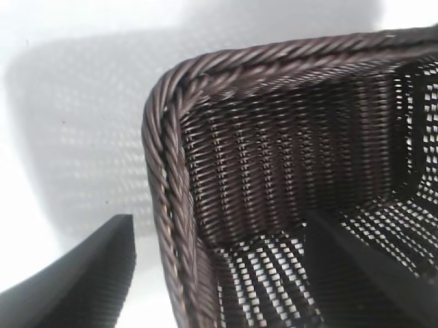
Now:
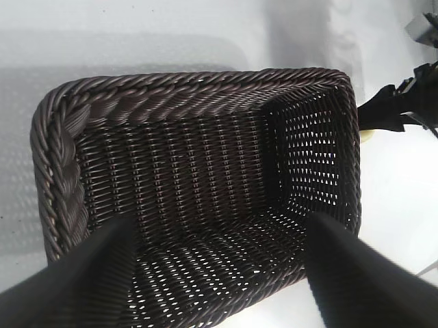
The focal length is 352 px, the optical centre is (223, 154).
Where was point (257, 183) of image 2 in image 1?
[382, 164]
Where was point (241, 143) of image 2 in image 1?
[365, 115]
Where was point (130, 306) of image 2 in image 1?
[243, 310]
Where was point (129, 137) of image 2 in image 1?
[235, 113]
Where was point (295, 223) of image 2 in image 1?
[429, 214]
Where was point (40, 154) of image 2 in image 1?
[153, 153]
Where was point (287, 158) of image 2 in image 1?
[423, 134]
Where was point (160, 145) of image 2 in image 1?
[269, 122]
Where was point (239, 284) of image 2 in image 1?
hidden
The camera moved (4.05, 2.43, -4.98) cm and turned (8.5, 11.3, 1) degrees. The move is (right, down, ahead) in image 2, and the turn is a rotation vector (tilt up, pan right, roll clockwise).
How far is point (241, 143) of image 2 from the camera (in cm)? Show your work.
Same point in image 1: (365, 115)
Lens distortion: small
With the camera's turn undone = (365, 115) rotated by (-8.5, -11.3, -1) degrees = (288, 167)
Shift in x = 288 - 241 = 47 px
Pixels from centre = 288 - 223 = 65 px
Depth = (focal length * move right - pixels from centre * move ahead) / shift = (352 * 4.05 - 65 * (-4.98)) / 47 = (1425.6 - (-323.7)) / 47 = 1749.3 / 47 = 37.2 cm
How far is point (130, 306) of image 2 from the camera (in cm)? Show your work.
Same point in image 1: (243, 310)
Lens distortion: small
With the camera's turn undone = (243, 310) rotated by (-8.5, -11.3, -1) degrees = (175, 379)
Shift in y = 379 - 306 = 73 px
Pixels from centre = 379 - 154 = 225 px
Depth = (focal length * move down - pixels from centre * move ahead) / shift = (352 * 2.43 - 225 * (-4.98)) / 73 = (855.36 - (-1120.5)) / 73 = 1975.86 / 73 = 27.1 cm
